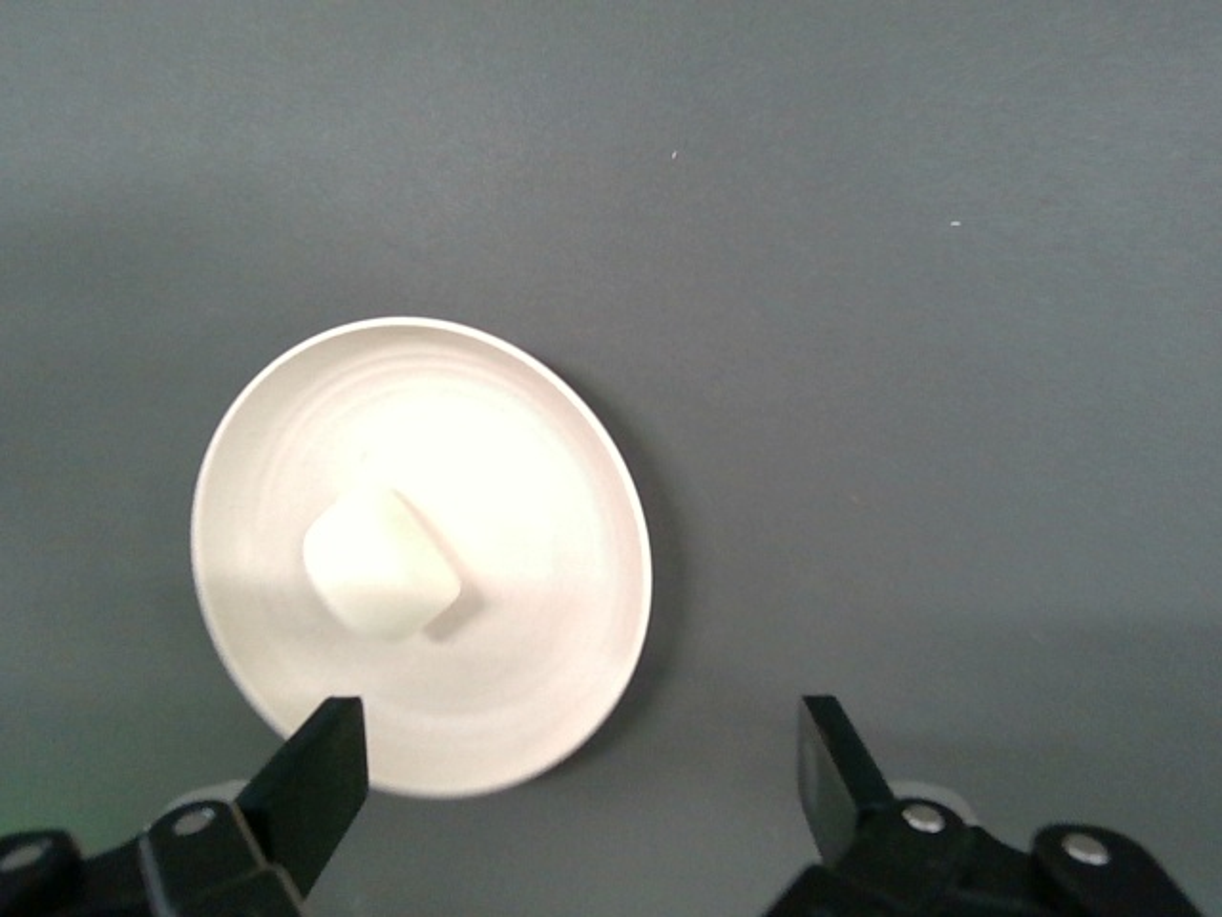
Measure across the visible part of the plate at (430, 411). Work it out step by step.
Actual size ≈ 19.7 cm
Edge pixels: (214, 437), (632, 671)
Size in the image = √((632 − 214)² + (671 − 437)²) = 479 px
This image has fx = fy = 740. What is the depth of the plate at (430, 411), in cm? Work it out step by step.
Depth = focal length × actual size ÷ size in the image = 740 × 19.7 ÷ 479 = 30.4 cm
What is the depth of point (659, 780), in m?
0.32
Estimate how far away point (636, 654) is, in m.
0.29
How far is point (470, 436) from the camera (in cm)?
30.6
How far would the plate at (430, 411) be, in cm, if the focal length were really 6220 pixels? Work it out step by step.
Depth = focal length × actual size ÷ size in the image = 6220 × 19.7 ÷ 479 = 255.8 cm
